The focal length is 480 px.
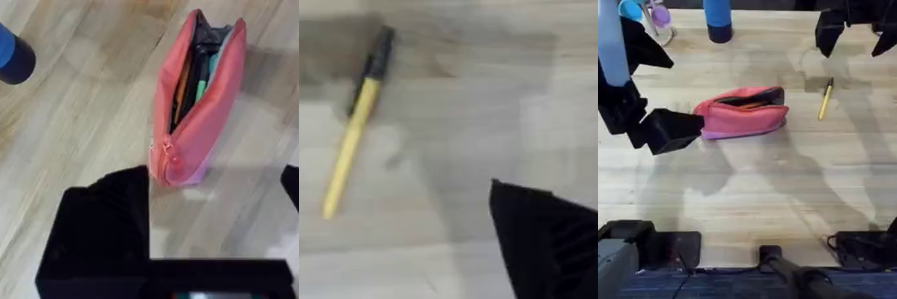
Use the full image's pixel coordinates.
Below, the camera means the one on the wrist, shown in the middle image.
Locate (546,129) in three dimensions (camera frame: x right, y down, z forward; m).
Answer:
(0.069, -0.015, 0.362)

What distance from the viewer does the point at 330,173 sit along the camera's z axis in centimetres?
34.1

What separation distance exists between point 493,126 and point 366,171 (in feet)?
0.319

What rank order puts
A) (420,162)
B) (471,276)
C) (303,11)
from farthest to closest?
(471,276)
(420,162)
(303,11)

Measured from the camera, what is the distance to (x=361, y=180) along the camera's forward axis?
34.9 centimetres

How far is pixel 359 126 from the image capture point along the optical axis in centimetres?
32.4

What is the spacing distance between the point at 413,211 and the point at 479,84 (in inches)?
4.32

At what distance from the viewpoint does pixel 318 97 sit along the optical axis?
315 millimetres

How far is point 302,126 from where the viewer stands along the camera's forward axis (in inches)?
12.64

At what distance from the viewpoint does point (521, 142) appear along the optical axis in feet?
1.189

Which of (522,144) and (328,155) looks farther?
(522,144)

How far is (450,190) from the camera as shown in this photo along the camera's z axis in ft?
1.209

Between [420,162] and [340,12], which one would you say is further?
[420,162]

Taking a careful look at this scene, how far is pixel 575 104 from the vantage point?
358 mm

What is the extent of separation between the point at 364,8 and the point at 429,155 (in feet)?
0.376

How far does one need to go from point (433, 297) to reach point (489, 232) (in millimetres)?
77

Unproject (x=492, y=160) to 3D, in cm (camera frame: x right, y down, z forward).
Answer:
(3.2, 0.8, 36.5)
